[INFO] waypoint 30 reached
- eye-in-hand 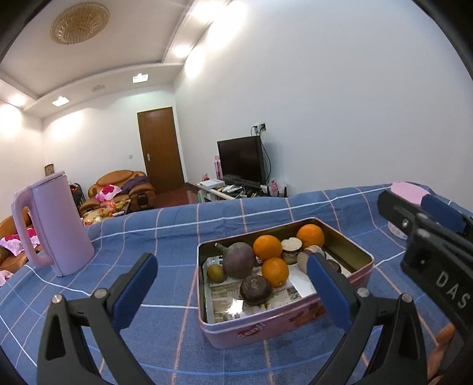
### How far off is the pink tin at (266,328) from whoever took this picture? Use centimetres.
Around 13.8 centimetres.

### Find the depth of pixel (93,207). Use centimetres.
Around 254.2 centimetres.

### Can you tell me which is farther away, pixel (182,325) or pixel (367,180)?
Pixel (367,180).

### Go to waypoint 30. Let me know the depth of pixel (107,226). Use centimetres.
Around 37.9 centimetres.

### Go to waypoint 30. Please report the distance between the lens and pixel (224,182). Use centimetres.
Around 219.9 centimetres.

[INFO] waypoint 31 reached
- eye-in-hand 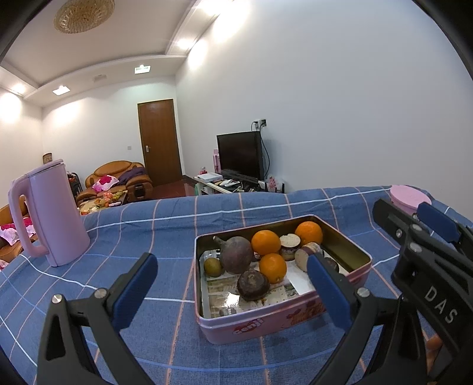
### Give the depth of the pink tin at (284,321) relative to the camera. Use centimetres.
Around 14.3 centimetres.

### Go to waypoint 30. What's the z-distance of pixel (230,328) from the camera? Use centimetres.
Around 13.0 centimetres.

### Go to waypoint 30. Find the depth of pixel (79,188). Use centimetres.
Around 294.6 centimetres.

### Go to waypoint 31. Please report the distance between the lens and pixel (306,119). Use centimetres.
Around 116.9 centimetres.

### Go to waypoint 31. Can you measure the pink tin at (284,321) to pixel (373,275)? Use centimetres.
Around 15.2 centimetres.

